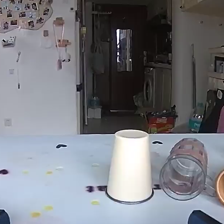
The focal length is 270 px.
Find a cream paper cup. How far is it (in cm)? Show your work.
Position in the image: (129, 168)
Opposite edges: (127, 203), (138, 130)
Size in the image = √((138 − 127)² + (203 − 130)²) = 74 px
True size ≈ 11.9 cm
Depth = focal length × true size / size in the image = 270 × 11.9 / 74 = 43.4 cm
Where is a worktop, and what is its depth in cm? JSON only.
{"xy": [42, 146], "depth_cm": 69.3}
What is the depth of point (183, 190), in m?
0.441
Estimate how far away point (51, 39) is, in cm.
244.7
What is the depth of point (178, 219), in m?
0.376
